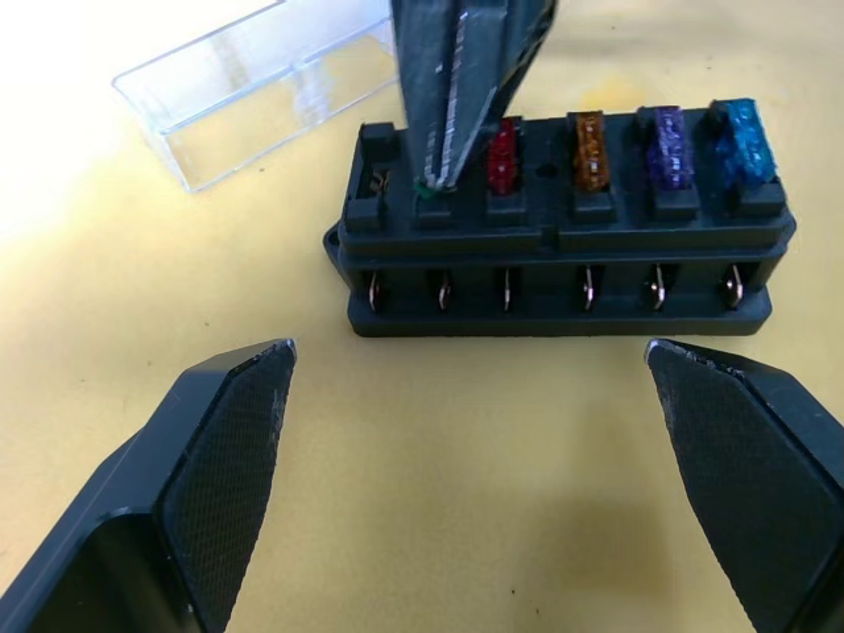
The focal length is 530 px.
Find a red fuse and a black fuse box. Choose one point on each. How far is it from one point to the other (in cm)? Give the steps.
Red fuse: pixel (503, 170), depth ≈ 10.7 cm
Black fuse box: pixel (549, 257), depth ≈ 10.9 cm
Gap across the image ≈ 2.0 cm
Depth gap = 10.9 - 10.7 = 0.2 cm
Distance = √(gap across the image² + depth gap²) = √(2.0² + 0.2²) = 2.0 cm
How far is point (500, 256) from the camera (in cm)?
11.0
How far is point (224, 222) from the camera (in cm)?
15.5
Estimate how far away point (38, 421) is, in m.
0.126
